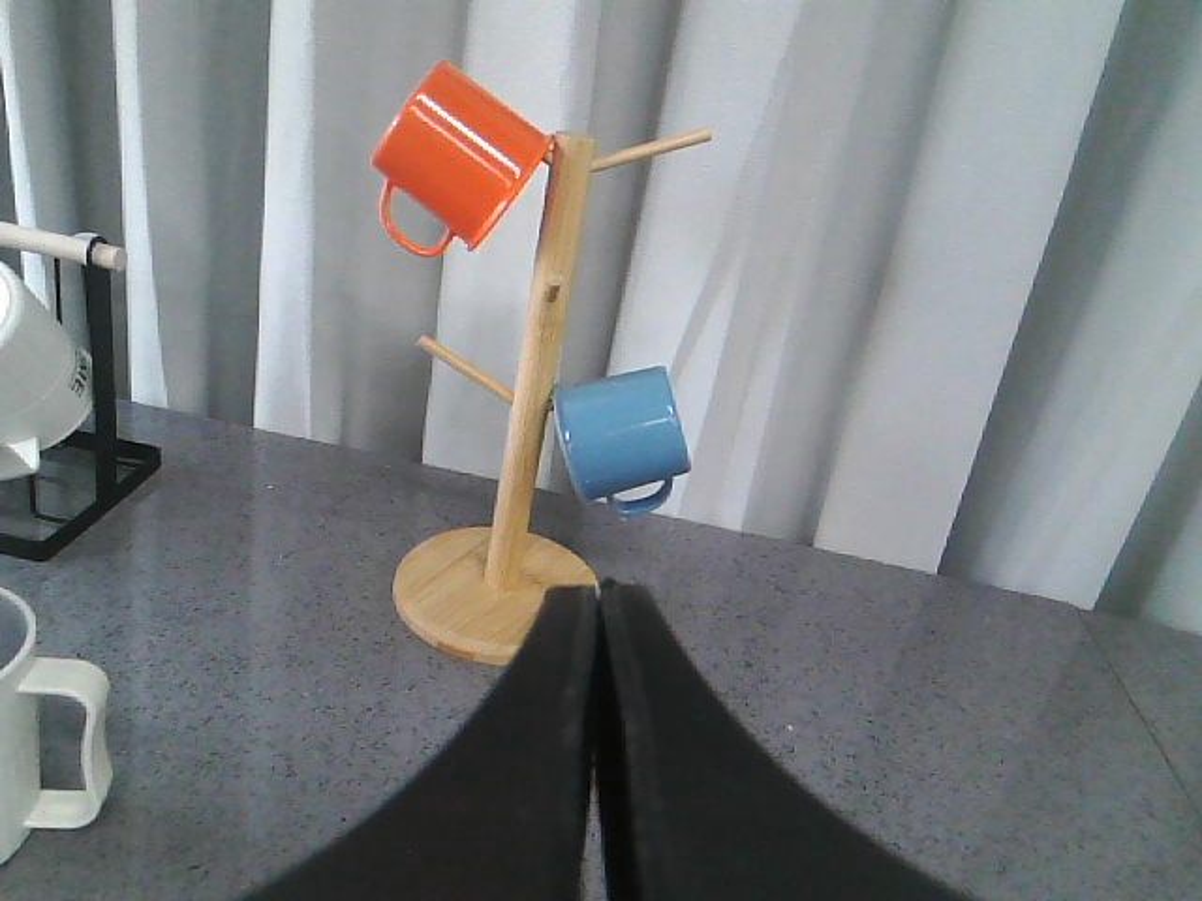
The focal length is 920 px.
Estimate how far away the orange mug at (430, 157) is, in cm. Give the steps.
Actual size ≈ 6.8 cm
Opposite edges: (389, 127), (504, 211)
Apparent size = √((504 − 389)² + (211 − 127)²) = 142 px
Depth = focal length × actual size / apparent size = 920 × 6.8 / 142 = 44.1 cm
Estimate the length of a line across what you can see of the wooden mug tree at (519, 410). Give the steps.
Actual size ≈ 29.0 cm
Opposite edges: (457, 653), (590, 137)
Apparent size = √((590 − 457)² + (653 − 137)²) = 533 px
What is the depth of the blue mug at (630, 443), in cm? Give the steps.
Actual size ≈ 6.8 cm
Opposite edges: (564, 457), (682, 433)
Apparent size = √((682 − 564)² + (457 − 433)²) = 120 px
Depth = focal length × actual size / apparent size = 920 × 6.8 / 120 = 52.1 cm
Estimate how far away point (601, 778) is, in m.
0.102
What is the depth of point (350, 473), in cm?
68.4
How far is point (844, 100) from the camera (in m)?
0.575
